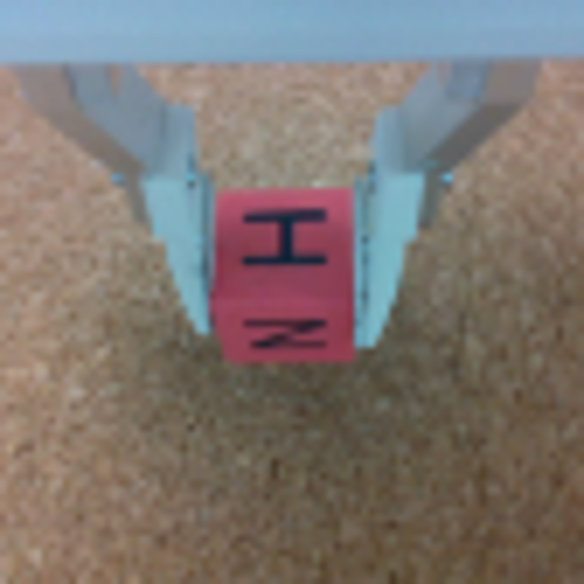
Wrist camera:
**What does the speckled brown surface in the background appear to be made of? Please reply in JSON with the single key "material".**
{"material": "cork-like or carpet-like material"}

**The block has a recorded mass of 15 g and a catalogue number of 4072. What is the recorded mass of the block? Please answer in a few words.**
15 g.

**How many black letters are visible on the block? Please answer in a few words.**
Two letters.

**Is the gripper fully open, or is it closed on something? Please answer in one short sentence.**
The gripper is closed on a reddish-pink block.

**Okay, the spot at 399,73 versus the spot at 323,476: which one's closer to the camera?**
the spot at 323,476

